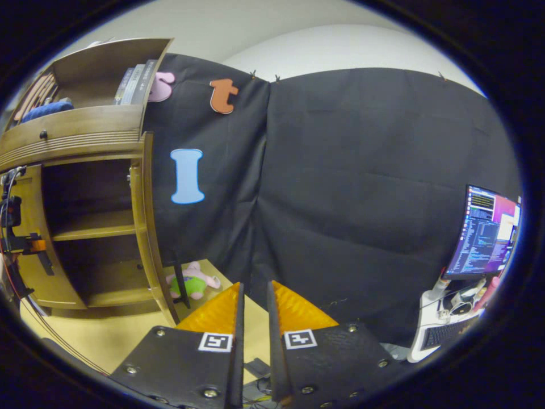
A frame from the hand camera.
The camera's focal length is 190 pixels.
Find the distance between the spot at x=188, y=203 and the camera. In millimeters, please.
522 mm
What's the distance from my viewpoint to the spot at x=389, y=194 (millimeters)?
404 mm
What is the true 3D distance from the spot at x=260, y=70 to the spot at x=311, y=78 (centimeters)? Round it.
44 cm
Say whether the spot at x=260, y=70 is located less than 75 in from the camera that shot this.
yep
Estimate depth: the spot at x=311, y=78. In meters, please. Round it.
0.57 m
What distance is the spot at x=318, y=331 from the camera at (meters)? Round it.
0.06 m
